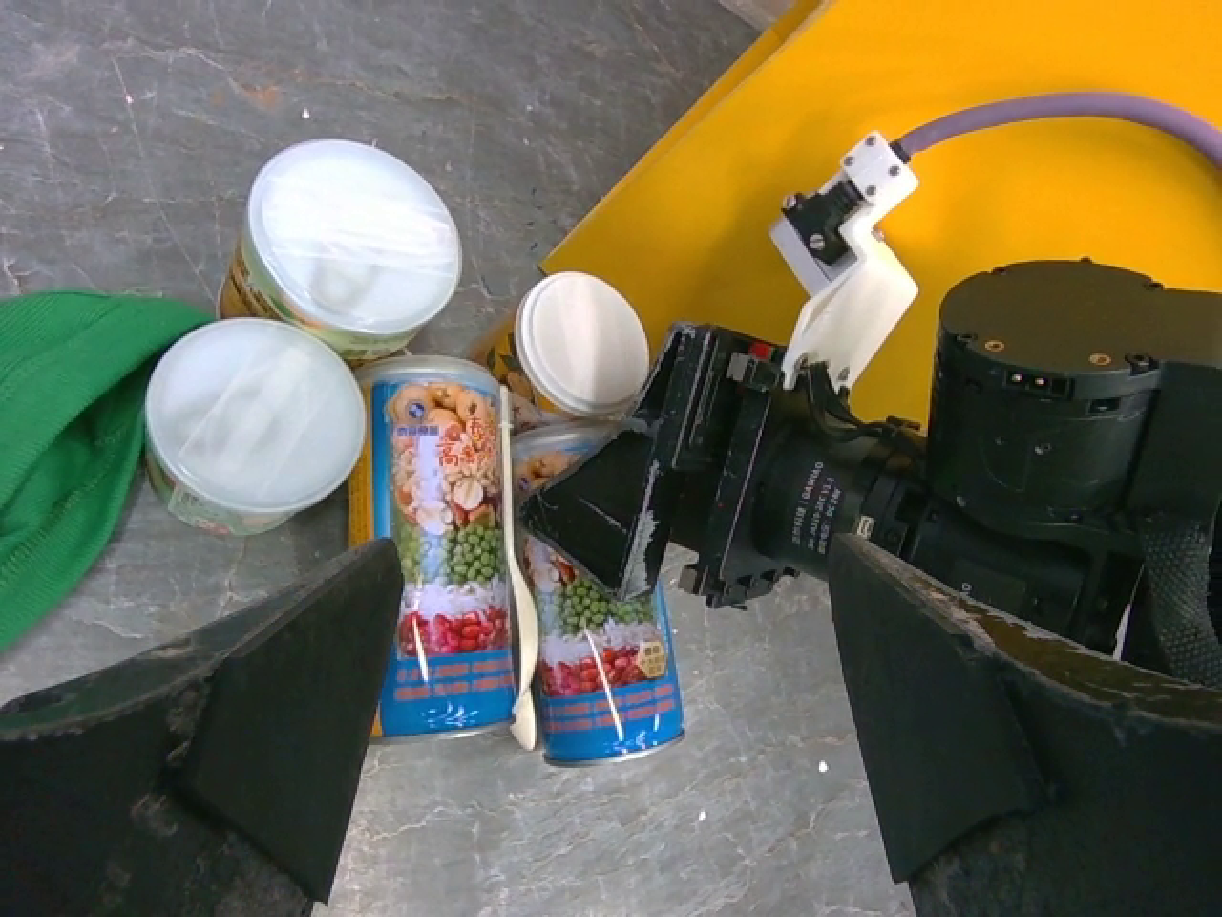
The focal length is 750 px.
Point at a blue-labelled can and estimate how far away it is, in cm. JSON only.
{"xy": [426, 482], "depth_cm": 27.9}
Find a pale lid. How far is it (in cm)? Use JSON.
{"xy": [252, 405], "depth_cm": 24.6}
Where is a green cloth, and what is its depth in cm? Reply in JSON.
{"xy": [79, 352], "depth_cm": 24.0}
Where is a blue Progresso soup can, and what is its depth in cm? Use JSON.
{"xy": [608, 677], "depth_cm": 31.0}
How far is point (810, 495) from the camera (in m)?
0.235
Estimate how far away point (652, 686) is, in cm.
31.6
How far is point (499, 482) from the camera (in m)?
0.300
